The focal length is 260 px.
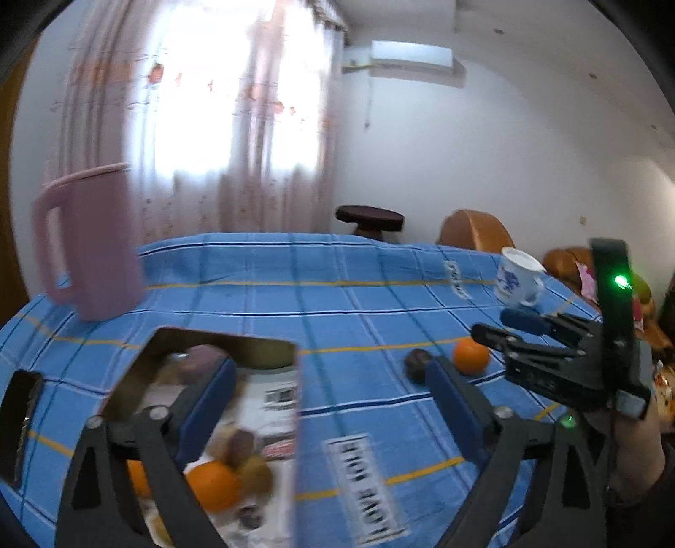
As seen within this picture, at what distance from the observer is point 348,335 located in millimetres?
312

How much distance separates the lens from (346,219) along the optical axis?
6.844ft

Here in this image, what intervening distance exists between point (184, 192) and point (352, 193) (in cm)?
183.4

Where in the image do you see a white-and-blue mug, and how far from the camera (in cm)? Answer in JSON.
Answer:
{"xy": [516, 280], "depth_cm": 40.7}

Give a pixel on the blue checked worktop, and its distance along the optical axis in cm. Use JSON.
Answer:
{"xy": [338, 303], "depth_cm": 37.9}

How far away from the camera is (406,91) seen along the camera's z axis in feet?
6.267

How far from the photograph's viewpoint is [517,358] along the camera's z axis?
0.132 metres

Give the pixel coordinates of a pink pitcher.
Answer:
[90,243]

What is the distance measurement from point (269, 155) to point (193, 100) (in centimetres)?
68.6

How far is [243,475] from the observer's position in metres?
0.127

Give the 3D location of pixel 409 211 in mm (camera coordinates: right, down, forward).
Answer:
(792, -765, 2409)

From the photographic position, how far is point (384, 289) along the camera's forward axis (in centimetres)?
42.8

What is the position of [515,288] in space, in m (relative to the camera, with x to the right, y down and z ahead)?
(0.367, 0.000, 0.415)

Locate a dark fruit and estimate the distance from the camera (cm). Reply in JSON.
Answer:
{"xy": [416, 365], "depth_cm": 24.5}

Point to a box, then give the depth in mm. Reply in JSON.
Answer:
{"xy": [278, 423], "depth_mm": 190}

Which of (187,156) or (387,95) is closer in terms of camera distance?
(187,156)

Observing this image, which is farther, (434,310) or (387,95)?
(387,95)

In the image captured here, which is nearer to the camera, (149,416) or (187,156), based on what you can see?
(149,416)

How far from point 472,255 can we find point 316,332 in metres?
0.410

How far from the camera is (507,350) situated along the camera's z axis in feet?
0.508

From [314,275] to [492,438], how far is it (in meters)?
0.383

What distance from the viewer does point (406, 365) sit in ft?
0.837
